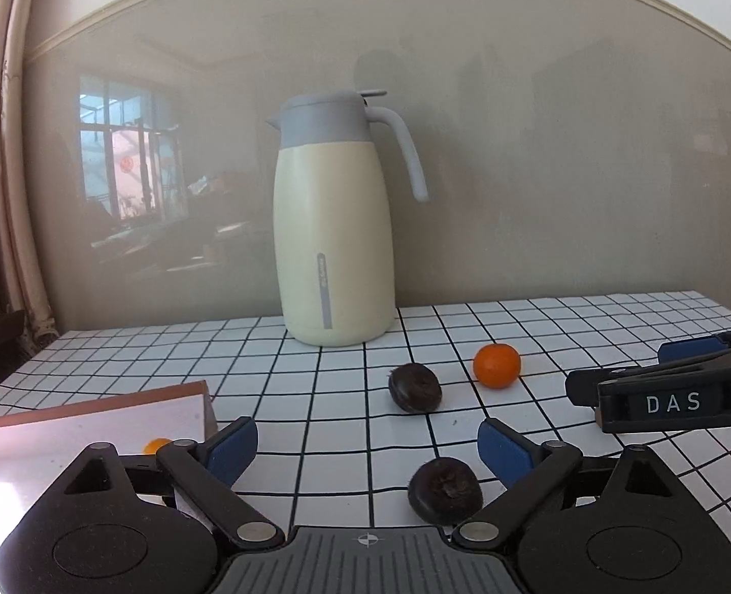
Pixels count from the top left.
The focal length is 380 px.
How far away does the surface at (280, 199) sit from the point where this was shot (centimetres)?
37.8 centimetres
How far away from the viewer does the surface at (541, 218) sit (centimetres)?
50.1 centimetres
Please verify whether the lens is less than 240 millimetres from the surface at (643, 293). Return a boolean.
false
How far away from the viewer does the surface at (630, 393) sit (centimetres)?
9.4 centimetres
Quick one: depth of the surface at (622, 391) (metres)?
0.097 metres
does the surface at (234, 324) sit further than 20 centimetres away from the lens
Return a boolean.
true
